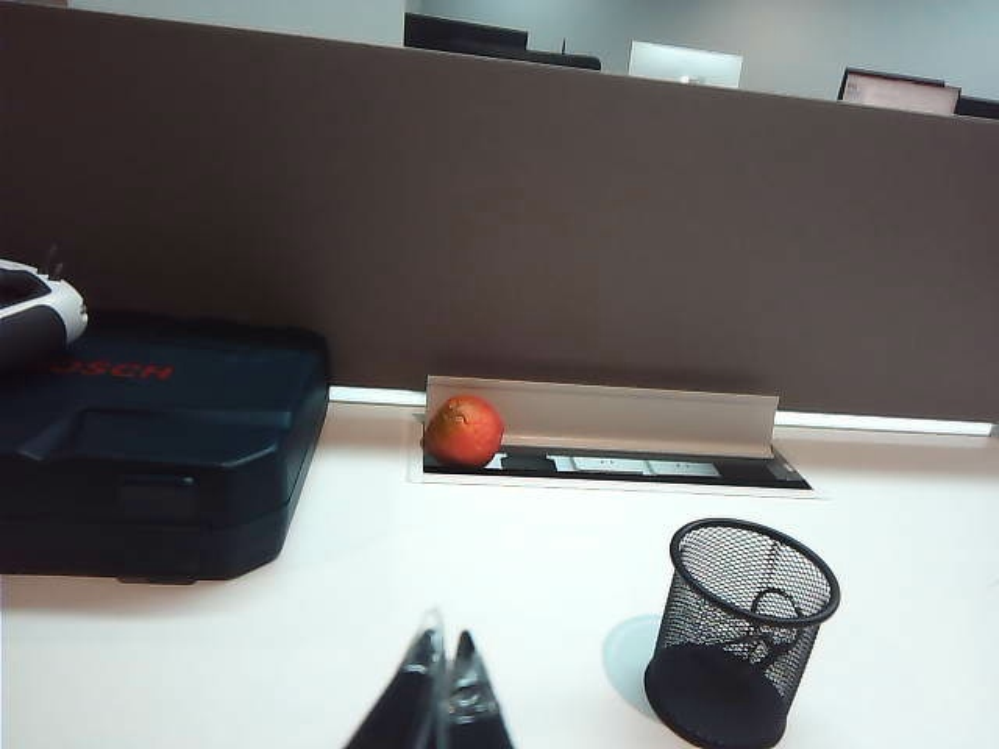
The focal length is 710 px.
the dark blue-black tool case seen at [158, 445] side-to-side offset relative to the gripper ... left by 21.9 cm
the dark blue-black tool case z-depth ... 45.2 cm
